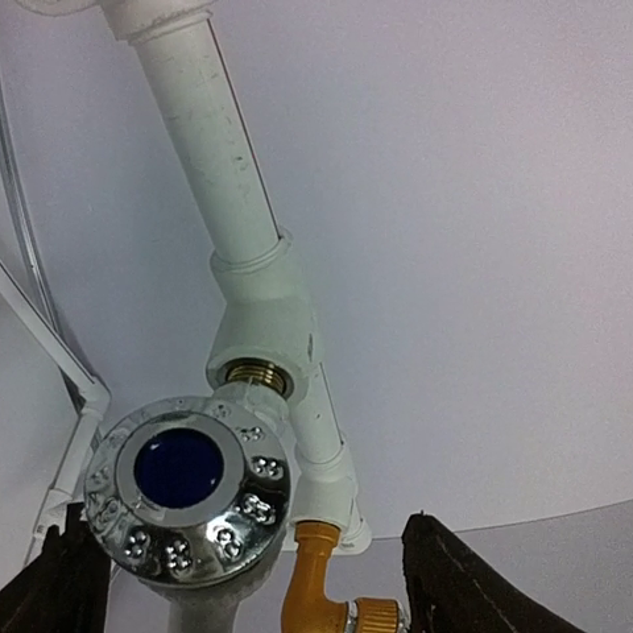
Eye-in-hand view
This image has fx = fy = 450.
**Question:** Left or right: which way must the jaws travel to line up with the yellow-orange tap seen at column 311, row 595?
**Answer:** Right.

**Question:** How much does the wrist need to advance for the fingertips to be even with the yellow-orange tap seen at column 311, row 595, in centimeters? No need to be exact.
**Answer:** 7 cm.

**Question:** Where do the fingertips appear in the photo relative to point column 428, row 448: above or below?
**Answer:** Below.

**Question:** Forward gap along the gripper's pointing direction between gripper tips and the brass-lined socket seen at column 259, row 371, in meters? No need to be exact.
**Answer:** 0.07 m.

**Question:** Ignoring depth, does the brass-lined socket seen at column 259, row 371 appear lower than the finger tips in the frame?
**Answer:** No.

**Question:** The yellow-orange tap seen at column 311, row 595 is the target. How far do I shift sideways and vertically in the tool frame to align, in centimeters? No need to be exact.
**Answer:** 3 cm right, 15 cm down.

